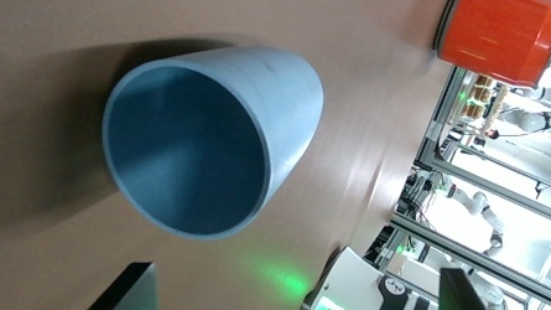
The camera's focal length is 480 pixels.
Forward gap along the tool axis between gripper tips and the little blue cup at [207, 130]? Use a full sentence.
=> The approach depth from the fingertips to the little blue cup at [207, 130] is about 10.0 cm.
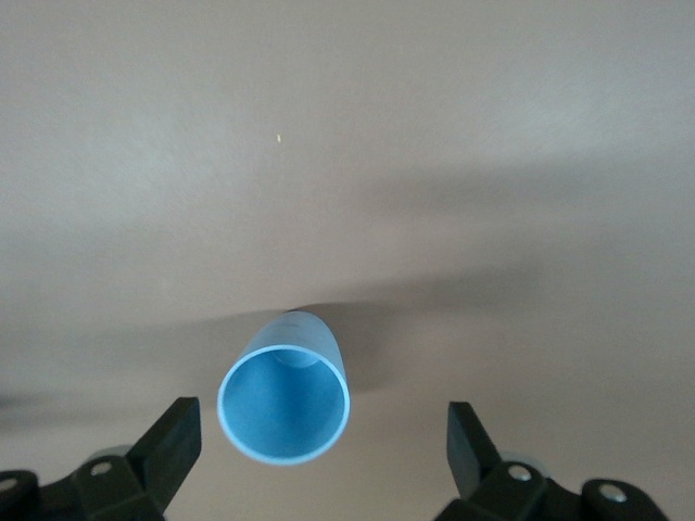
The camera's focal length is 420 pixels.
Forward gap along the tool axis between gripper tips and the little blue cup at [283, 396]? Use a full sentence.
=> The approach depth from the fingertips to the little blue cup at [283, 396] is about 15.1 cm.
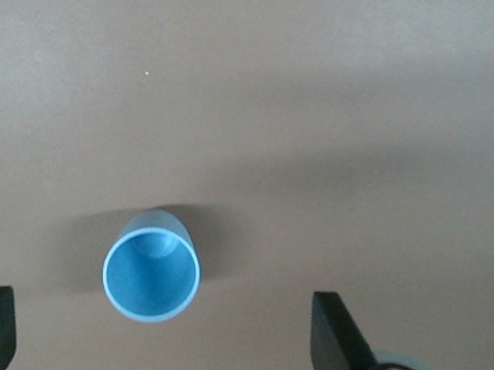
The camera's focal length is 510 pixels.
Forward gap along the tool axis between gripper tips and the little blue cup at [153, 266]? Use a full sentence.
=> The approach depth from the fingertips to the little blue cup at [153, 266] is about 33.3 cm.
